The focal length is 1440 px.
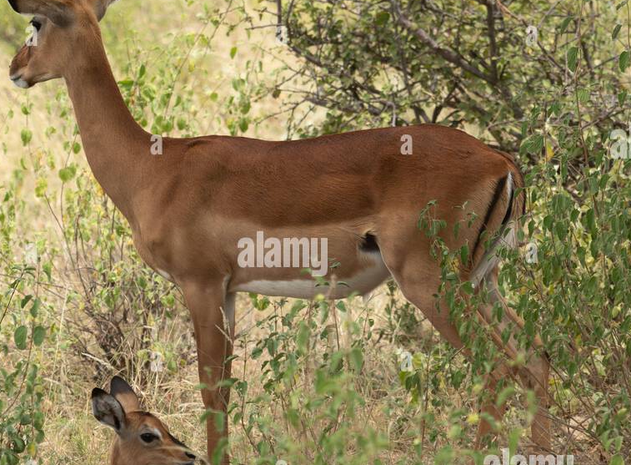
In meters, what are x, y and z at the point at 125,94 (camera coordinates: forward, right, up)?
(7.01, -0.92, 0.67)

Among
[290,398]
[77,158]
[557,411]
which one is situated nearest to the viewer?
[290,398]

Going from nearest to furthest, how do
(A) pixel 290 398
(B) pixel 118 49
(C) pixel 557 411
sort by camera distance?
1. (A) pixel 290 398
2. (C) pixel 557 411
3. (B) pixel 118 49

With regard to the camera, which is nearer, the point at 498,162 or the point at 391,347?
the point at 498,162

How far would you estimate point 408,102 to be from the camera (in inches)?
291

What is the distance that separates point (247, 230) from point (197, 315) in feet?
1.32

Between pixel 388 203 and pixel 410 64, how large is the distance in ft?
6.75

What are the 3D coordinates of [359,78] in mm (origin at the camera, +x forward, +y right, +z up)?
(7587, 230, 801)

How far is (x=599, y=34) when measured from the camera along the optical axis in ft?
24.3

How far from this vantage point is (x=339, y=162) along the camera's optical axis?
18.5 ft

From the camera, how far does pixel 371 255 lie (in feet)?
18.6

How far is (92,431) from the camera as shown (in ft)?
20.6

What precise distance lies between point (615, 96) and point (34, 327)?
3021 mm

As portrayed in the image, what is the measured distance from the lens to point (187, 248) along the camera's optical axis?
5.75m

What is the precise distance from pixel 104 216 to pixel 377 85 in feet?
7.30

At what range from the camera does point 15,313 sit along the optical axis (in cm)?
683

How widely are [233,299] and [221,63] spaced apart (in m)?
5.90

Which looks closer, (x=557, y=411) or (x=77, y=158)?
(x=557, y=411)

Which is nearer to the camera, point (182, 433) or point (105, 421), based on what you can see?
point (105, 421)

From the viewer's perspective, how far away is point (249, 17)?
7.08m

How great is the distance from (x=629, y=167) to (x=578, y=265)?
0.63 m

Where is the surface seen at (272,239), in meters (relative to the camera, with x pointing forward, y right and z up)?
(5.68, -0.17, -0.03)

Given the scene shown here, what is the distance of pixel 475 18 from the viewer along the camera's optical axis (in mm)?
7361
